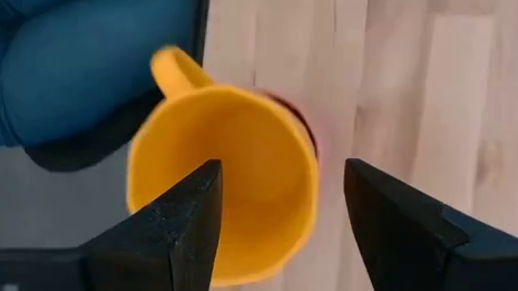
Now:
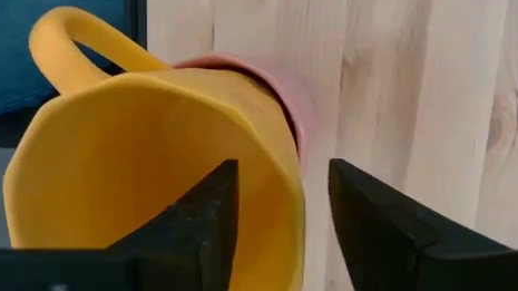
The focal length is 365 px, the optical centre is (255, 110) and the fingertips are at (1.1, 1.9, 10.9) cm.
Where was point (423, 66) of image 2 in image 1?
[422, 116]
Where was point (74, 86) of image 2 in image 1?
[178, 93]
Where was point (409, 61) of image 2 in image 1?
[410, 111]
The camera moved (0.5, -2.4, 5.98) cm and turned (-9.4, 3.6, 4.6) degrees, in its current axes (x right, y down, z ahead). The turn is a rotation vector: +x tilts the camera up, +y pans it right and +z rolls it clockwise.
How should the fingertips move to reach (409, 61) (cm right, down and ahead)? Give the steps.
Same point in image 1: (410, 111)
Lens distortion: small
Without the rotation = (410, 111) rotated by (9.4, -3.6, -4.6) degrees = (383, 40)
Disparity in x = 383 - 409 = -26 px
Pixels from centre = 383 - 255 = 128 px
Depth = (focal length * move right - pixels from centre * move ahead) / disparity = (365 * 0.5 - 128 * 5.98) / (-26) = (182.5 - 765.44) / (-26) = -582.94 / (-26) = 22.4 cm
Right of the camera = (x - centre x) * depth / focal length = (409 - 255) * 22.4 / 365 = 9.5 cm
Down from the camera = (y - centre y) * depth / focal length = (61 - 110) * 22.4 / 365 = -3.0 cm
From the fingertips = (right, down, depth) - fingertips = (9.5, -3.0, 22.4) - (1.1, 1.9, 10.9) = (8.4, -4.9, 11.5) cm
Between the fingers? no
